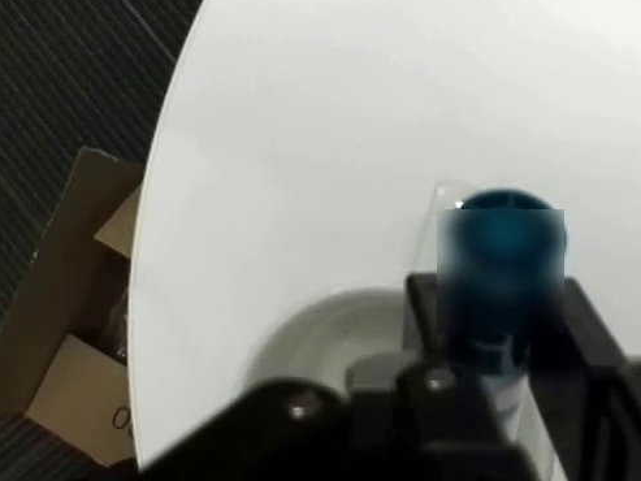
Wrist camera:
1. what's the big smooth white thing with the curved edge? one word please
table
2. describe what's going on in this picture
a dark gripper is reaching over a white table with a curved edge, and a blurry blue-topped object is between its jaws. an open cardboard box sits on the dark striped floor to the left.
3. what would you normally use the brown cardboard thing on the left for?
it's a box for storing or shipping things.
4. pixel 619,21 vs the point near 505,242, which is further away
pixel 619,21
5. Can you see whether pixel 437,450 or pixel 307,219 is farther from the camera?
pixel 307,219
6. Find the depth of pixel 362,333. I need it in millimeters.
about 350 mm
